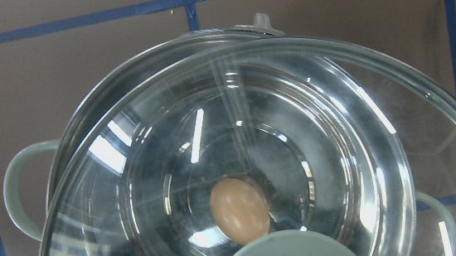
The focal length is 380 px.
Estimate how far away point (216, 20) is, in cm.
35.8
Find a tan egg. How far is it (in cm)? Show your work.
Position in the image: (238, 206)
Edges: (215, 221), (263, 197)
Apparent size = √((263 − 215)² + (221 − 197)²) = 54 px
Actual size ≈ 4.0 cm
Distance from the camera = focal length × actual size ÷ apparent size = 380 × 4.0 ÷ 54 = 28.1 cm
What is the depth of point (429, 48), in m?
0.367
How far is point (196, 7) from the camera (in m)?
0.358
